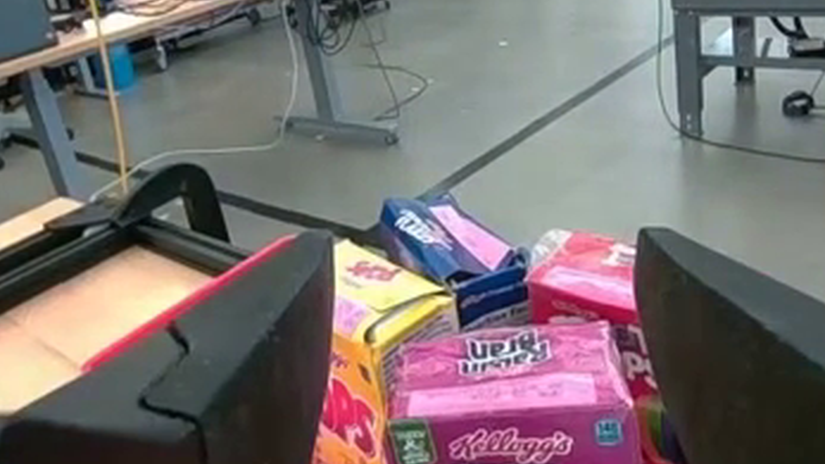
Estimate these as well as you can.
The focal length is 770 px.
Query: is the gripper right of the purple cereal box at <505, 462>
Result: Nope.
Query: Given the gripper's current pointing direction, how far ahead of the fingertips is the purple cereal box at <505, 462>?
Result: 0.080 m.
